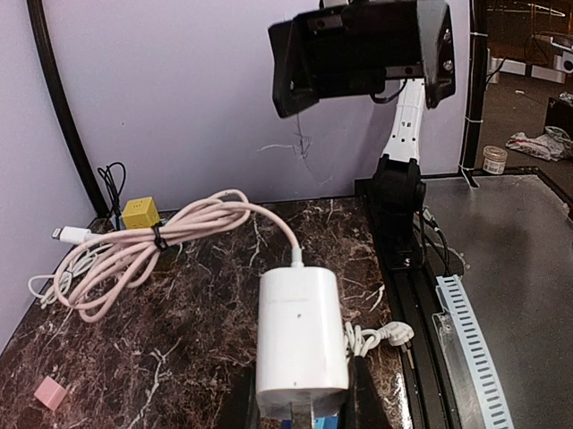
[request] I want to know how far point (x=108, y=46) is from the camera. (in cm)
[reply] The camera is 57.2cm from point (x=108, y=46).
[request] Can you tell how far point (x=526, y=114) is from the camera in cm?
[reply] 309.4cm from the camera.
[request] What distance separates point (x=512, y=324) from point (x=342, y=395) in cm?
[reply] approx 43.3cm
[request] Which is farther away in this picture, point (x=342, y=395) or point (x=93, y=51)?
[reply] Point (x=93, y=51) is further.
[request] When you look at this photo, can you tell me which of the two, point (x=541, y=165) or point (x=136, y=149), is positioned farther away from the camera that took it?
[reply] Point (x=541, y=165) is more distant.
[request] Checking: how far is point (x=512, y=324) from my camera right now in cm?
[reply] That's 34.0cm.
